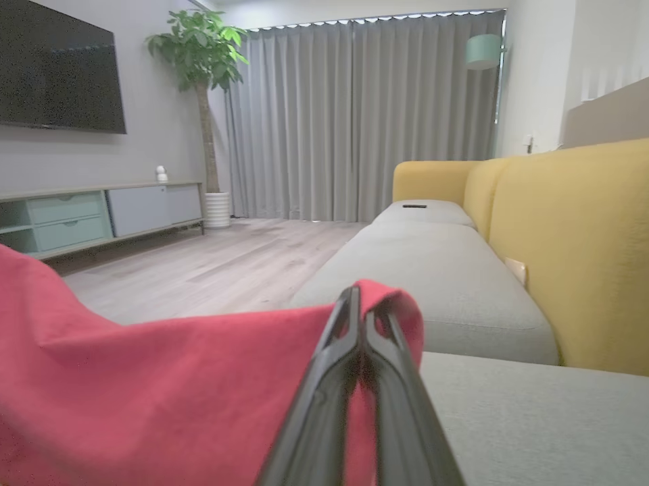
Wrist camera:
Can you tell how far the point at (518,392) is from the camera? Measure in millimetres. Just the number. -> 333
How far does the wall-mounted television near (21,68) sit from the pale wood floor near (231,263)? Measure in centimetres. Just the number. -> 161.7
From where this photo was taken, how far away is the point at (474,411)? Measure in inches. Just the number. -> 12.0
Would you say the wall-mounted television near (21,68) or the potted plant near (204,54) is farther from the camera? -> potted plant
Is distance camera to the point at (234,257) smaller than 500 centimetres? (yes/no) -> yes
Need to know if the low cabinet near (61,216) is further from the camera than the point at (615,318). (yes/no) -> yes
